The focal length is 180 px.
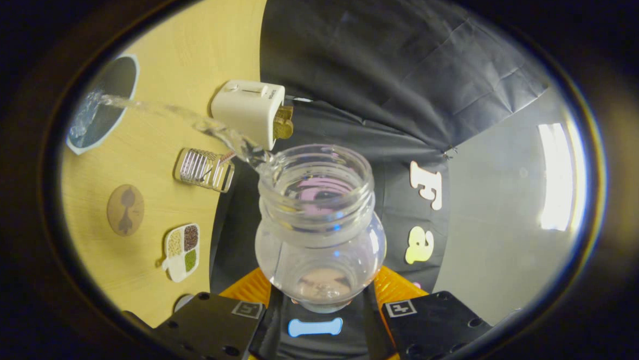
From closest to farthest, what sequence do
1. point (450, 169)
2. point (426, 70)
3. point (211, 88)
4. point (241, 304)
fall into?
point (241, 304) < point (211, 88) < point (426, 70) < point (450, 169)

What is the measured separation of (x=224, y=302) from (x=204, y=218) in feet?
1.530

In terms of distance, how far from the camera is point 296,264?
77mm

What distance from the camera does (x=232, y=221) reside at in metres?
0.648

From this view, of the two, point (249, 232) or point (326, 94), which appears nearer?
point (249, 232)

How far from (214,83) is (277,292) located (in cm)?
46.3

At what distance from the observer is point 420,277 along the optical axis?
756 millimetres

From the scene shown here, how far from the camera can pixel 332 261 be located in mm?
77

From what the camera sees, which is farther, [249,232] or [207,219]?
[249,232]

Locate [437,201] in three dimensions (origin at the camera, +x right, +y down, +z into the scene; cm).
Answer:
(76.9, 15.1, 97.2)

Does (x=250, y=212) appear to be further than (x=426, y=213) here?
No

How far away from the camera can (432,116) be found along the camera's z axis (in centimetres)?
82.9

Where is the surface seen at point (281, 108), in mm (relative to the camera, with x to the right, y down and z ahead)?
(-106, -225, 448)

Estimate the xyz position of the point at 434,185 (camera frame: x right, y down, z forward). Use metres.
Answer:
(0.767, 0.034, 1.010)

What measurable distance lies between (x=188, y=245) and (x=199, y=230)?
0.086 metres

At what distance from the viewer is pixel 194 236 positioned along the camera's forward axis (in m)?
0.332

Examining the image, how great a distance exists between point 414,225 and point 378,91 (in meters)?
0.834

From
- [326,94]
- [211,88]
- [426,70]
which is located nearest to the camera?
[211,88]

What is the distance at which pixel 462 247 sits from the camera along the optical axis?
928 millimetres

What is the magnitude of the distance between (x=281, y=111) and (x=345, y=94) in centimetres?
51.3

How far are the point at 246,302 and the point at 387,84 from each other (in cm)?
93.2

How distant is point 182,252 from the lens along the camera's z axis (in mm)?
271

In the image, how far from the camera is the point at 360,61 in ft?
1.883
